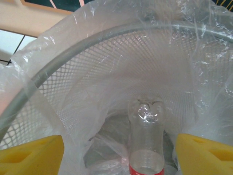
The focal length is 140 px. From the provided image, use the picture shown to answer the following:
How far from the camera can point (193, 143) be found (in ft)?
0.245

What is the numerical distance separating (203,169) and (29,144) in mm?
87

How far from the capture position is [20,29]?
1.390 ft

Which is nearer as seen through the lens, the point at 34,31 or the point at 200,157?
the point at 200,157

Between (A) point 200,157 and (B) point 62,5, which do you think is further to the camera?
(B) point 62,5

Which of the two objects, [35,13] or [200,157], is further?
[35,13]

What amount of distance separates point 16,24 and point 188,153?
1.685 feet

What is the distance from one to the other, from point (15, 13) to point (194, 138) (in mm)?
481

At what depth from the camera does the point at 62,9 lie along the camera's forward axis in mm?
337

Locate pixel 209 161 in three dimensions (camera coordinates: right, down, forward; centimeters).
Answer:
(4.0, 3.1, 6.1)

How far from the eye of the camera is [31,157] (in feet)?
0.210

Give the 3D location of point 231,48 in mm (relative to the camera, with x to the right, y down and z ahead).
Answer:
(101, -36, 125)

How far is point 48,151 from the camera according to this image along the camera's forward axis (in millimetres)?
75

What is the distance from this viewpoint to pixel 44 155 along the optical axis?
0.070 meters

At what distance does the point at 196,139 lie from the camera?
3.14 inches

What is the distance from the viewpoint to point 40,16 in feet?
1.206

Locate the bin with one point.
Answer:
(91, 40)

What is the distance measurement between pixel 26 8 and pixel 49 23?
6.0cm
